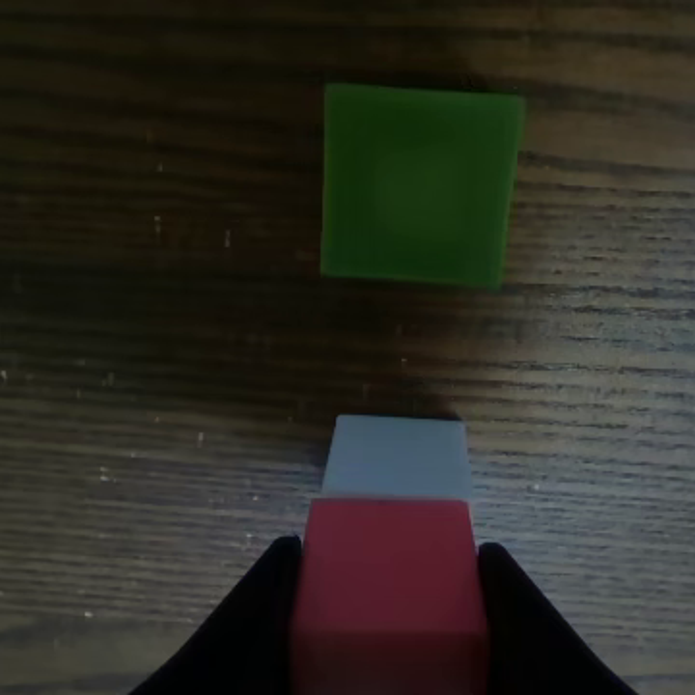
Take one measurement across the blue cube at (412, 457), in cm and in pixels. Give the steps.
Actual size ≈ 2.5 cm
Edge pixels: (328, 454), (467, 459)
Size in the image = √((467 − 328)² + (459 − 454)²) = 139 px
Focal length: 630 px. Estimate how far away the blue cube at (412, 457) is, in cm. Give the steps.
Distance from the camera = focal length × actual size ÷ size in the image = 630 × 2.5 ÷ 139 = 11.3 cm
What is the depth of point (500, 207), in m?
0.087
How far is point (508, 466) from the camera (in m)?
0.131
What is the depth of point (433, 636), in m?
0.077
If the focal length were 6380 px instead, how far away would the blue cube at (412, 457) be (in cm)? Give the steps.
Distance from the camera = focal length × actual size ÷ size in the image = 6380 × 2.5 ÷ 139 = 114.7 cm
